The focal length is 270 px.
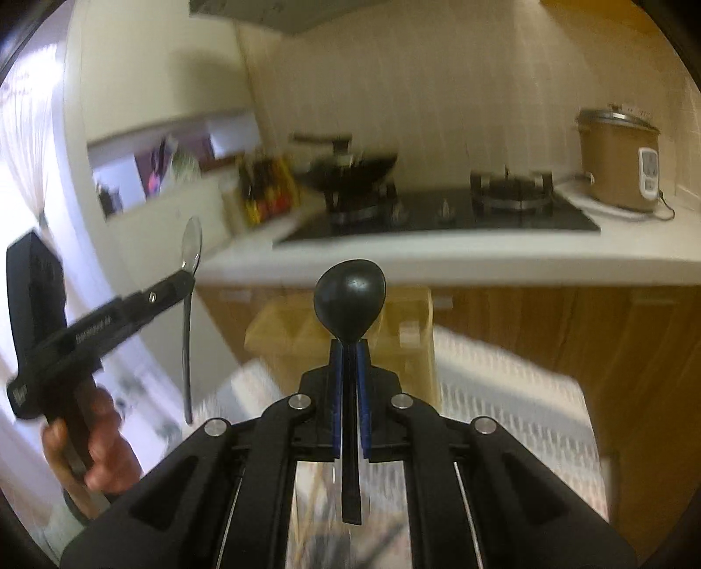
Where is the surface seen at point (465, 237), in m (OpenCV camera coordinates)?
(0.196, -0.078, 0.421)

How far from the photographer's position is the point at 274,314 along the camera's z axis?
305 mm

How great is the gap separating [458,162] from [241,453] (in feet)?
3.194

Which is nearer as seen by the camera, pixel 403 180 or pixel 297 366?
pixel 297 366

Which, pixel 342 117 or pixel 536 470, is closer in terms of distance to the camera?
pixel 536 470

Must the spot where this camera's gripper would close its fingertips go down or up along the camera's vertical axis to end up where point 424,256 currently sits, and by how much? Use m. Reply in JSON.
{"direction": "up", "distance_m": 0.080}

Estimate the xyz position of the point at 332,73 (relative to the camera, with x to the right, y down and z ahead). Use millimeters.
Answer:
(-65, -794, 787)

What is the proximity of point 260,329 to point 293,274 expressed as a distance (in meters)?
0.275

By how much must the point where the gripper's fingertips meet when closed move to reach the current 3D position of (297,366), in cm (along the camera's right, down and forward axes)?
(-5.3, 4.5, 12.9)

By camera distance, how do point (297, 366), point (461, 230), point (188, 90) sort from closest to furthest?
point (297, 366) < point (461, 230) < point (188, 90)

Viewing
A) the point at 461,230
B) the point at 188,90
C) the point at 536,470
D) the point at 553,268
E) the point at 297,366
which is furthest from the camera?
the point at 188,90

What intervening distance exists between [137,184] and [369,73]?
3.663 ft

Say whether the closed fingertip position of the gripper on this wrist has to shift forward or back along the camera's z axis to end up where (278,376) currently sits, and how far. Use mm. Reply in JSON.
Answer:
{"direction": "forward", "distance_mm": 157}

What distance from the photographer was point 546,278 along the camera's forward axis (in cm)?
33.7

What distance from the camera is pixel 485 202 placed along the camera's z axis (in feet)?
1.809

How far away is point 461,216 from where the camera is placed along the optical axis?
51.4cm

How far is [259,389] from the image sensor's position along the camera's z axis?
1.298 ft

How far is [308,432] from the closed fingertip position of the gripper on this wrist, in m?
0.059

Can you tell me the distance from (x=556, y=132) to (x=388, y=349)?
945 millimetres

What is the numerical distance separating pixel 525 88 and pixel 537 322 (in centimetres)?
76.6

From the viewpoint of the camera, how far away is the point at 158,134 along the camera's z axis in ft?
2.265

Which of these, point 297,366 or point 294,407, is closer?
point 294,407

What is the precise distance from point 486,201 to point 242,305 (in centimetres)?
68.8

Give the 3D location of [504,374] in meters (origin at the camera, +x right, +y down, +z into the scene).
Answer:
(0.198, 0.116, 0.290)

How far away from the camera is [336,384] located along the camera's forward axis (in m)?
0.094

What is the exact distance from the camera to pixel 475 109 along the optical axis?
684 millimetres

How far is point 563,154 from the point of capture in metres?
0.618
